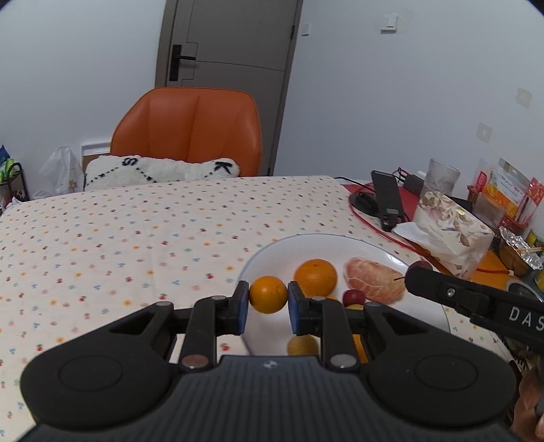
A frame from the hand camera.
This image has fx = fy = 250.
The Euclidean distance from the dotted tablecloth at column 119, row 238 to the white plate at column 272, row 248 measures 7.6 inches.
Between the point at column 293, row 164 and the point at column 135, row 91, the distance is 44.0 inches.
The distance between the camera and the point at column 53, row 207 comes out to 12.0 inches.
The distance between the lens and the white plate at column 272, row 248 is 9.8 inches.
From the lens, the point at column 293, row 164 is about 63.3 inches away.
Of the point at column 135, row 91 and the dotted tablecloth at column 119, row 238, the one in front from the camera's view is the dotted tablecloth at column 119, row 238.
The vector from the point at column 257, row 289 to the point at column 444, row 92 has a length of 36.4 inches.
